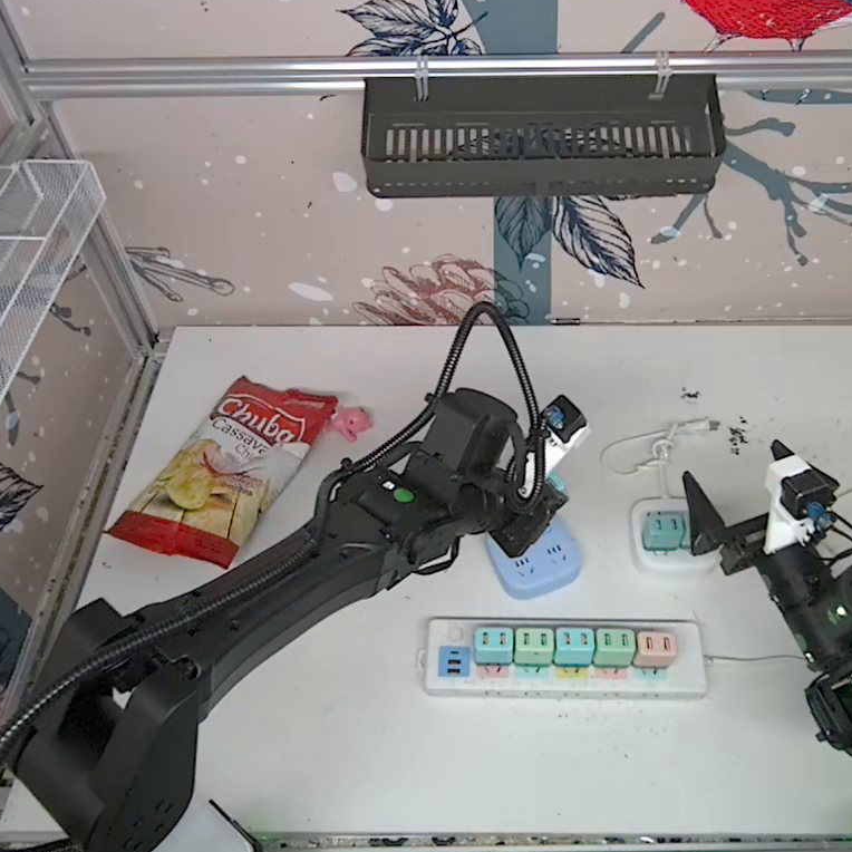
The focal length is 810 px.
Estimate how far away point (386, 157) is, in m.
0.946
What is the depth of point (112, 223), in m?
1.117
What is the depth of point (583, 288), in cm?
123.0
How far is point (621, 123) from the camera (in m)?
0.966
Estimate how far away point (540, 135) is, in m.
1.059
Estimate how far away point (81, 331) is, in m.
1.127
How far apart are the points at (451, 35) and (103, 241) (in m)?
0.560
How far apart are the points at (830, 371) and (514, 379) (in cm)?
67.1
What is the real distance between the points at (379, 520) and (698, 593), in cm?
50.2
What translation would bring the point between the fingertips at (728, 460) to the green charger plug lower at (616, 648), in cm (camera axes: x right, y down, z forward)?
-10.8, 19.7, 3.0
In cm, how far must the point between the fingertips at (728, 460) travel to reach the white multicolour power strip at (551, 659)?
27.9
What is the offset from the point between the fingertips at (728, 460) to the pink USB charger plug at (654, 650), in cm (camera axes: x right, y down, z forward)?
-6.9, 19.9, 2.6
